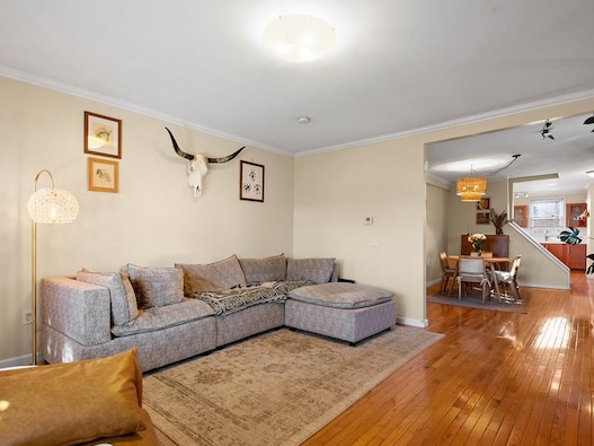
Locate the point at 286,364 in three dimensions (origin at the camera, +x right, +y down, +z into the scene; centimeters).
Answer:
(-9, 132, 303)

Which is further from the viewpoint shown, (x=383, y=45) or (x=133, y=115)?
(x=133, y=115)

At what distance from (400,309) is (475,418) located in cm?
233

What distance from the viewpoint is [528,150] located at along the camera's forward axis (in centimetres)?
526

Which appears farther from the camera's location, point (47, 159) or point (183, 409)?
point (47, 159)

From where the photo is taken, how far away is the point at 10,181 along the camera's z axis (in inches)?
116

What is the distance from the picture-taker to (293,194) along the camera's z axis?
581 centimetres

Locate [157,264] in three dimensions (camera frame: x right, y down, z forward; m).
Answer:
(-1.66, 0.50, 3.91)

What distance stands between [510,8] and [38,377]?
2989 mm

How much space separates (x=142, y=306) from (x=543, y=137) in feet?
17.6

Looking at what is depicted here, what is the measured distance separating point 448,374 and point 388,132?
122 inches

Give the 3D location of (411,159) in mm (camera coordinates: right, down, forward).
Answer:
(1589, -869, 4391)

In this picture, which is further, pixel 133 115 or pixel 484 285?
pixel 484 285

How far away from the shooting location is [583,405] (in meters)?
2.23

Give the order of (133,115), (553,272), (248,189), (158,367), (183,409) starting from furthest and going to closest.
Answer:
(553,272) > (248,189) > (133,115) > (158,367) > (183,409)

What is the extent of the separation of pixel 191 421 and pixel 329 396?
99 cm

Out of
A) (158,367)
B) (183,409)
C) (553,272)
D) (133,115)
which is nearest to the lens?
(183,409)

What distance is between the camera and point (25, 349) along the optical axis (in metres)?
3.02

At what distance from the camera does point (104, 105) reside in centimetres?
351

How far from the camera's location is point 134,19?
7.23ft

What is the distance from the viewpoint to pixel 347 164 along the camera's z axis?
16.7 ft

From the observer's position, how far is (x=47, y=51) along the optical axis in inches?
104

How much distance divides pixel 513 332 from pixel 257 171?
4.16 meters
